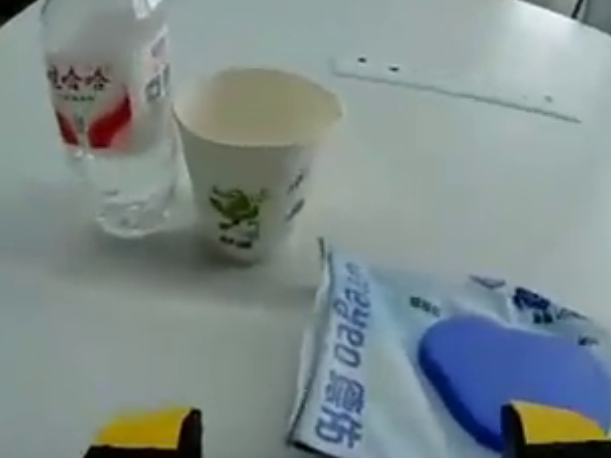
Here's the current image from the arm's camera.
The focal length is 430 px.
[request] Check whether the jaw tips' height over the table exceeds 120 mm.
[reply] No
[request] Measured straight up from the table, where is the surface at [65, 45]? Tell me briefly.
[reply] The surface at [65, 45] is 113 mm above the table.
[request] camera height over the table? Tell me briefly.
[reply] The camera is 178 mm above the table.
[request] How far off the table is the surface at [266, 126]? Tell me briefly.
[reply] The surface at [266, 126] is 57 mm above the table.
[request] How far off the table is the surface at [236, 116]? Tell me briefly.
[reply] Measured up from the table, the surface at [236, 116] is at 61 mm.
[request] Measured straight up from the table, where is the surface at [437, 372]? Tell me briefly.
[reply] The surface at [437, 372] is 27 mm above the table.
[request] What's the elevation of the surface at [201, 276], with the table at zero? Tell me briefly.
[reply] The surface at [201, 276] is 0 mm above the table.
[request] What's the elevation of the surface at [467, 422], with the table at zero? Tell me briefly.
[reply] The surface at [467, 422] is 30 mm above the table.
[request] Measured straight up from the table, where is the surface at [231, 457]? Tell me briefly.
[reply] Relative to the table, the height of the surface at [231, 457] is 0 mm.
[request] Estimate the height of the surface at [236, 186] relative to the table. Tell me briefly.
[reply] The surface at [236, 186] is 57 mm above the table.
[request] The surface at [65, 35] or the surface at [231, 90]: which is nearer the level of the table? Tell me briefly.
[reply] Of the surface at [65, 35] and the surface at [231, 90], the surface at [231, 90] is lower.
